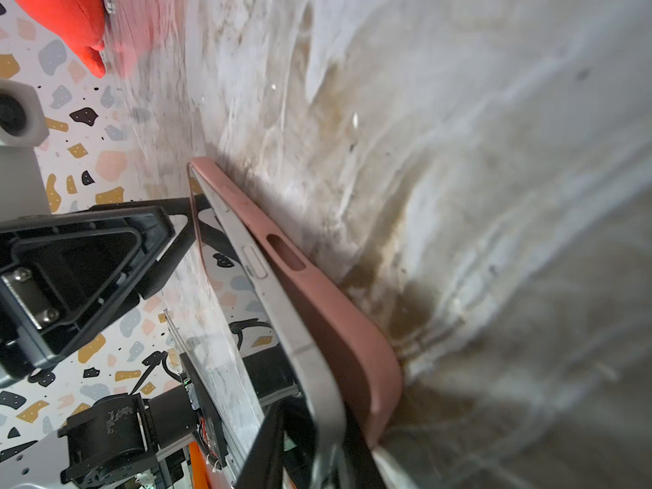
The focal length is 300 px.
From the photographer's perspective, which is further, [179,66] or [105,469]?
[105,469]

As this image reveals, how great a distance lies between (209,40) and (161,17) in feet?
0.278

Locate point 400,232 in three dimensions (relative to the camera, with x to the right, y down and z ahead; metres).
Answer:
(0.017, -0.002, 0.068)

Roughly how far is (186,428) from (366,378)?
0.425 metres

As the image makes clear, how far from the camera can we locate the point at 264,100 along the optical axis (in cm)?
10.3

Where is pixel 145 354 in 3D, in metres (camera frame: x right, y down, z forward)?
(-0.414, 0.235, 0.650)

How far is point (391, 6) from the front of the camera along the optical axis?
58 millimetres

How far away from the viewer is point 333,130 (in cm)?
7.9

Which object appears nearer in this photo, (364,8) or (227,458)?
(364,8)

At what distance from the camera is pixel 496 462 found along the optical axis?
0.201 feet

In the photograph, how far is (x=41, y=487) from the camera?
0.283 meters

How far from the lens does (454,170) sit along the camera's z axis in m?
0.055

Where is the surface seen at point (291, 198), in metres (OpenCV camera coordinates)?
(-0.012, -0.015, 0.103)

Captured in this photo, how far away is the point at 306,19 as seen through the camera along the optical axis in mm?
78

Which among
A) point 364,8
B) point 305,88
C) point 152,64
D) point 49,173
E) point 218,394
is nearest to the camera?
point 364,8

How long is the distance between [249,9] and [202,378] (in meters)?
0.417

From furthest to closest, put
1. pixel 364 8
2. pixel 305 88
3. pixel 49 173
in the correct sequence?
pixel 49 173 → pixel 305 88 → pixel 364 8

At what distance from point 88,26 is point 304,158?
419mm

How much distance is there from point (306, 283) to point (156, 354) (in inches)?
28.80

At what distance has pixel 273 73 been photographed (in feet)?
0.312

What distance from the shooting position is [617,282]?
0.136 ft

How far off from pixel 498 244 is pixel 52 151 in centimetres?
74.9

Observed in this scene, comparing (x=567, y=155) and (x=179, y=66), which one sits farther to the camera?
(x=179, y=66)
